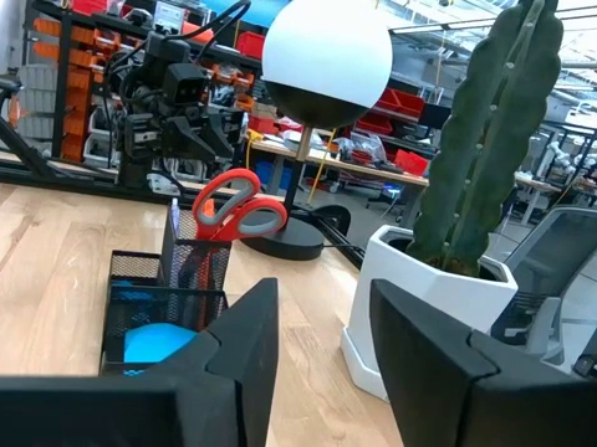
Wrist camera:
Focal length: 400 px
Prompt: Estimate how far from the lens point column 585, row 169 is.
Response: 490 cm.

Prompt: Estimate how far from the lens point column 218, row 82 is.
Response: 212 cm.

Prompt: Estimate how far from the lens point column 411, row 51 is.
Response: 503 cm.

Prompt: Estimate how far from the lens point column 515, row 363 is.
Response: 6 cm.

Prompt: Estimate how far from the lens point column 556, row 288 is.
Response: 156 cm.

